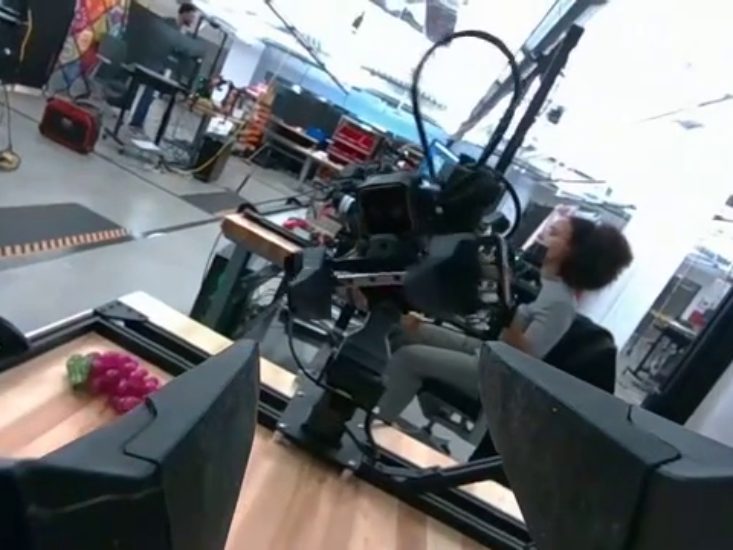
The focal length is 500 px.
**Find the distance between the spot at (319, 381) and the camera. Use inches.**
That's 26.5 in.

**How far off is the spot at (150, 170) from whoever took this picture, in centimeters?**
That's 526.7 cm.

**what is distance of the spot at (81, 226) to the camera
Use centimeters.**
Its depth is about 319.2 cm.

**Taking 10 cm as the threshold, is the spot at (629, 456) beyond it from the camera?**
No.

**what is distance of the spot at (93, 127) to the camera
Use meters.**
Roughly 4.693 m.

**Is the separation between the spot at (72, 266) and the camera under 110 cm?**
No.

